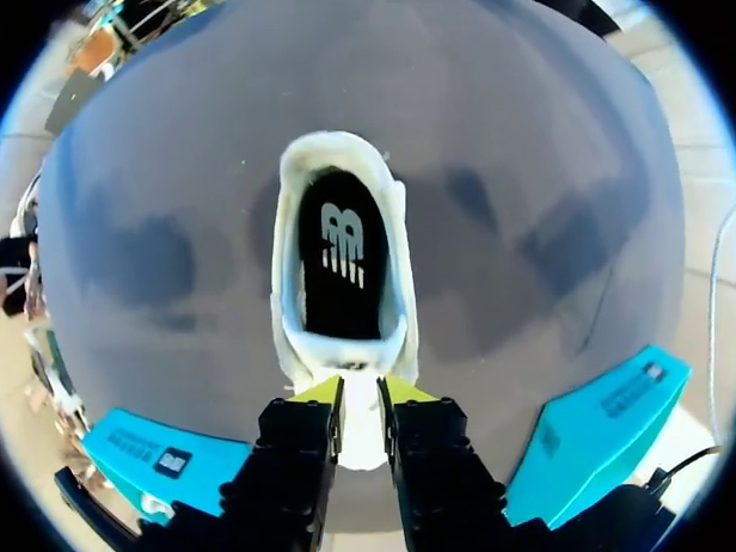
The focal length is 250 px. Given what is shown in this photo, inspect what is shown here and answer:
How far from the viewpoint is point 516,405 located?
0.253 metres

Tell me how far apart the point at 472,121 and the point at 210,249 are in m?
0.283

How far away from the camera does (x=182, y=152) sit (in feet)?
0.632

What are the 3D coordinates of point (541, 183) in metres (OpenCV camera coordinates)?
(0.182, -0.097, 0.205)

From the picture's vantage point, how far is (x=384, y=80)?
0.187 meters

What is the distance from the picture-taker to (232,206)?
0.678ft

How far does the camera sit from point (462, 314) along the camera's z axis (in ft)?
0.749

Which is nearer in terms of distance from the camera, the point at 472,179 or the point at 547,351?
the point at 472,179

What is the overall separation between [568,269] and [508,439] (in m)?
0.246

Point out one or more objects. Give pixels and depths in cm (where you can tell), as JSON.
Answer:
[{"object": "white tongue", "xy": [363, 431]}, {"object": "black insole", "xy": [341, 255], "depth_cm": 17.5}, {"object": "shoe", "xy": [298, 333]}]

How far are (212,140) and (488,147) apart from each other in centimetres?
27.2

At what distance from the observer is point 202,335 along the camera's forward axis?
0.230 metres

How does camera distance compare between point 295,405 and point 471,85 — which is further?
point 471,85

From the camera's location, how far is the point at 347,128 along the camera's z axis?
196 mm

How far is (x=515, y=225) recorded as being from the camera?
8.40 inches

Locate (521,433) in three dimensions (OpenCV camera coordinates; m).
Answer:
(0.225, 0.227, 0.264)

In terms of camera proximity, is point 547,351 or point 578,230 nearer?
point 578,230

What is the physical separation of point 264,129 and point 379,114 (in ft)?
0.351
